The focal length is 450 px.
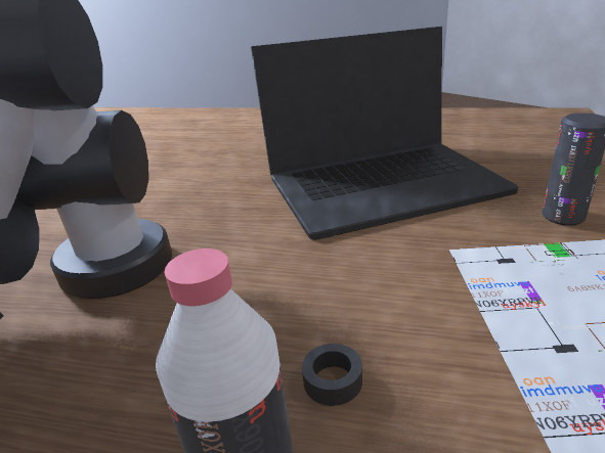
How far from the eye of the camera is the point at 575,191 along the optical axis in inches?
20.99

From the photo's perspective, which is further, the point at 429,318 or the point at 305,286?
the point at 305,286

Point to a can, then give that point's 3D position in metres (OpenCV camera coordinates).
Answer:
(575, 168), at (0.329, -0.070, 0.521)

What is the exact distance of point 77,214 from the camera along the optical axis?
1.594 ft

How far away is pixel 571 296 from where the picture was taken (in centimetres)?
44.3

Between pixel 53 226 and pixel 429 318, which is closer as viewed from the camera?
pixel 429 318

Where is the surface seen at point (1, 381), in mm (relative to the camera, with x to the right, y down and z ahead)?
(-269, 140, 415)

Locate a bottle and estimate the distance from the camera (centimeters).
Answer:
[222,375], 21.9 centimeters

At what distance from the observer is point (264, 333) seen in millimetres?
239

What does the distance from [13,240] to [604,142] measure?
648 millimetres

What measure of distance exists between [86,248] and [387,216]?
36.6 cm

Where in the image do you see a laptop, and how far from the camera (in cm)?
(362, 131), 77.3 cm

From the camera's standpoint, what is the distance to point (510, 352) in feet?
1.268

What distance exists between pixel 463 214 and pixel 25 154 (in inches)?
20.18

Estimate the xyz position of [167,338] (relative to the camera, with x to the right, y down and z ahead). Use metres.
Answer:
(-0.068, 0.057, 0.230)

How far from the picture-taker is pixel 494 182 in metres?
0.661

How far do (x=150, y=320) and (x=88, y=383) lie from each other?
3.36 inches

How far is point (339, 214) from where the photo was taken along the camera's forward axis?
2.012 ft

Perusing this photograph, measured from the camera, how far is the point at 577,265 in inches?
19.15
